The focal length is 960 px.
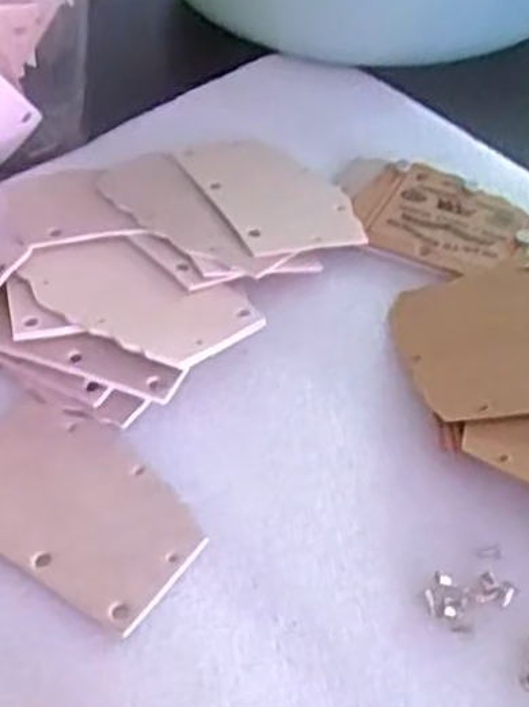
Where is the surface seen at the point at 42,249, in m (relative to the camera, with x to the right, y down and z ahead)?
(-0.082, -0.038, 0.350)

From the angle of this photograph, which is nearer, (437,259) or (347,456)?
(347,456)

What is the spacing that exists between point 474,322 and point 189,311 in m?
0.10

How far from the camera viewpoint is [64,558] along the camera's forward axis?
287 millimetres

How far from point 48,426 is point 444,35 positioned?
0.858 ft

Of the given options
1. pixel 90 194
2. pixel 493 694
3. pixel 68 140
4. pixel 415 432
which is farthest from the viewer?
pixel 68 140

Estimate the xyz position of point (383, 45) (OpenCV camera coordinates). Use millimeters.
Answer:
(54, -140, 448)

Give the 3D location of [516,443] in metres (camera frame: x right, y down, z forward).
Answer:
(0.079, 0.028, 0.304)

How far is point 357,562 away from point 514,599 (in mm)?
46

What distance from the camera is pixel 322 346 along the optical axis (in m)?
0.34

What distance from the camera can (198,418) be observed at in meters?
0.33

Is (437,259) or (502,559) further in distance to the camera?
(437,259)

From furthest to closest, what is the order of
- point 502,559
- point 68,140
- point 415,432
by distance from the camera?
point 68,140, point 415,432, point 502,559

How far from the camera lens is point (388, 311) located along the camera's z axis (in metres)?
0.36

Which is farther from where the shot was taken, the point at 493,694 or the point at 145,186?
the point at 145,186

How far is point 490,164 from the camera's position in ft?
1.38

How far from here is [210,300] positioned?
341 mm

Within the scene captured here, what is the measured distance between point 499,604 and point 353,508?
53 millimetres

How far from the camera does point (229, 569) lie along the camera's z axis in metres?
0.29

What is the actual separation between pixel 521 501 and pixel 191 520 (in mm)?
102

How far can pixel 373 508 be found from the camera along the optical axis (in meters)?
0.30

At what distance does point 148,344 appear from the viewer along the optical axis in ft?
1.05

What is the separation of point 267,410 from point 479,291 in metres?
0.09
